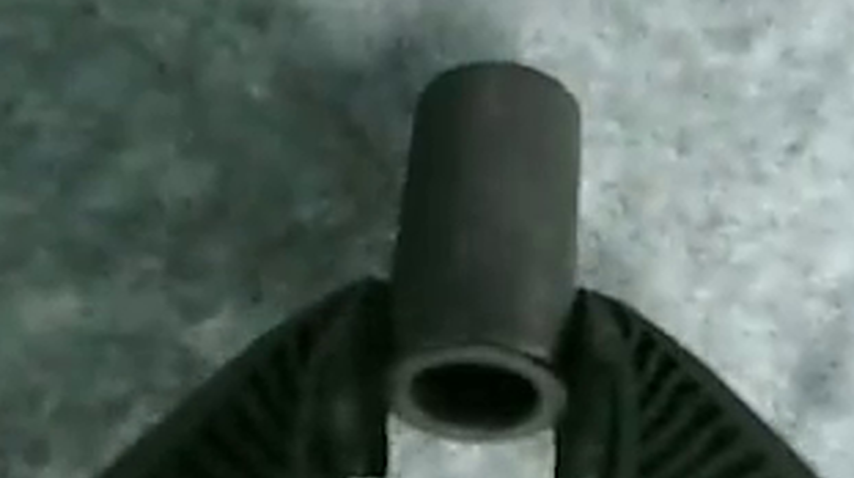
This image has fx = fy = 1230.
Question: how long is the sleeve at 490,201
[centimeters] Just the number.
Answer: 3.8

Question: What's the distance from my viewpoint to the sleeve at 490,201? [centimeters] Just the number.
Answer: 11.9

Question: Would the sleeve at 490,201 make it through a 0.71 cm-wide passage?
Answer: No

